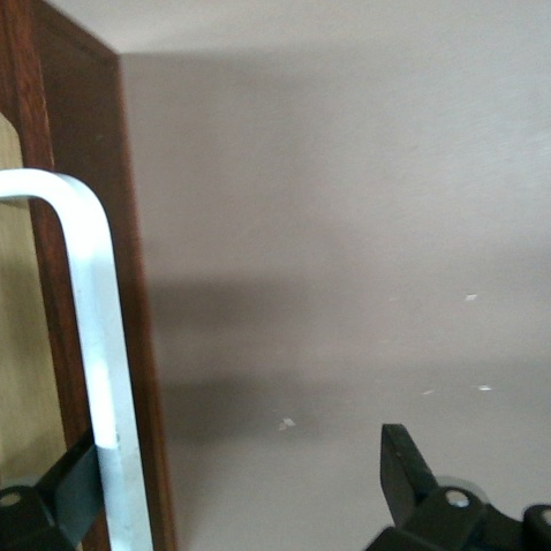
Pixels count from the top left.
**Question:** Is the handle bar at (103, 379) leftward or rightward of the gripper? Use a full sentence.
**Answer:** To reach the handle bar at (103, 379), the hand has to go left.

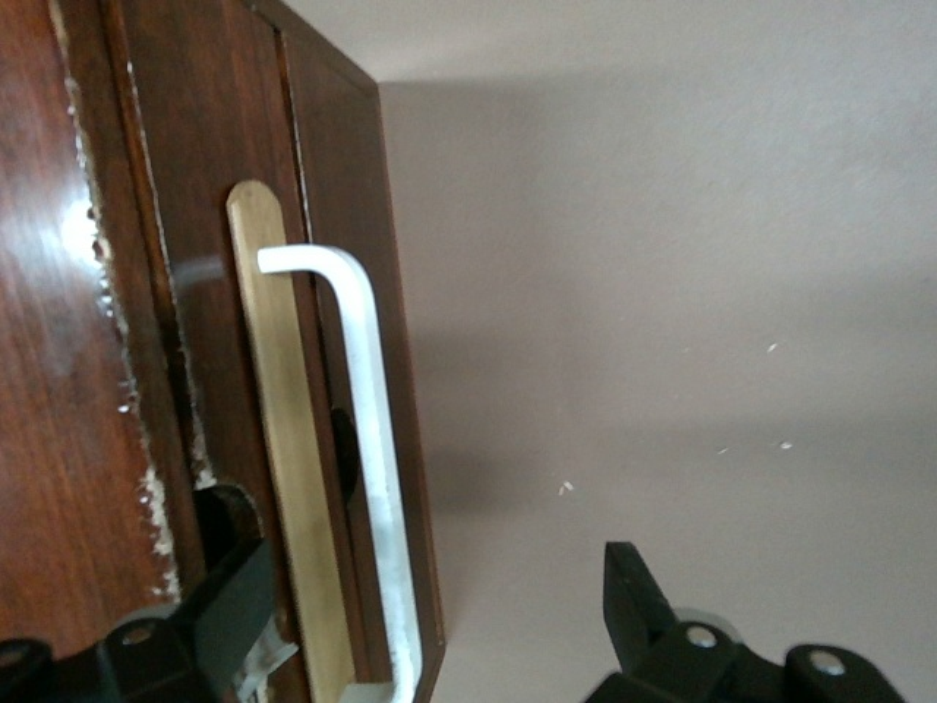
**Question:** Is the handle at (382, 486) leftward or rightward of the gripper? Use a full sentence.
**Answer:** To reach the handle at (382, 486), the hand has to go left.

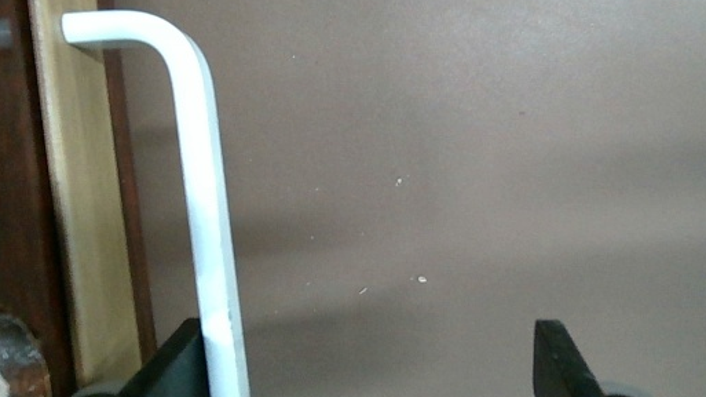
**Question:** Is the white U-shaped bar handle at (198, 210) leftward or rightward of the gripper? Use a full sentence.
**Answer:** To reach the white U-shaped bar handle at (198, 210), the hand has to go left.

